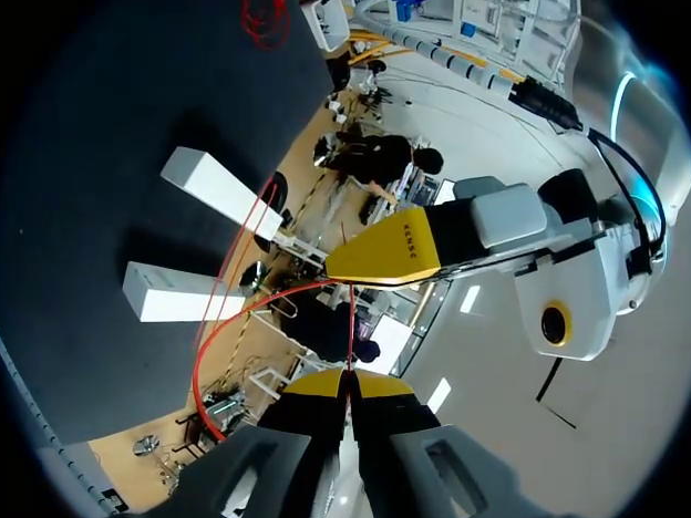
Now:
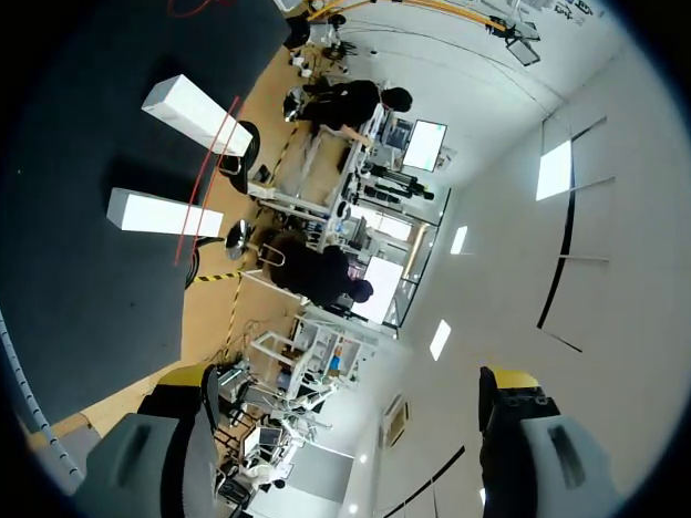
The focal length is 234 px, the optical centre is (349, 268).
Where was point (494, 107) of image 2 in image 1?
[520, 170]
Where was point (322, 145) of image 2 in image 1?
[348, 194]
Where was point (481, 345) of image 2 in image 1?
[478, 410]
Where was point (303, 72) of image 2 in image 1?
[338, 117]
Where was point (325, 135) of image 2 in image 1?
[351, 185]
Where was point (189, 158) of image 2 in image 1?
[213, 231]
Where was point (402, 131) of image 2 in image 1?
[428, 189]
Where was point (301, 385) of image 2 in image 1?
hidden
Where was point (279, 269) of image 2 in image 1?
[289, 321]
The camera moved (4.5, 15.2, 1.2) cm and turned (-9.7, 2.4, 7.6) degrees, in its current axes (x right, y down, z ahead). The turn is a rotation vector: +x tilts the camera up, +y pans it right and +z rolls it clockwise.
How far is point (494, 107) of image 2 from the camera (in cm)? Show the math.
Same point in image 1: (520, 170)
Lens distortion: too large to triangulate
Depth ≈ 201.7 cm
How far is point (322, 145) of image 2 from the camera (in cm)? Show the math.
Same point in image 1: (348, 194)
Lens distortion: too large to triangulate
Depth ≈ 287.4 cm
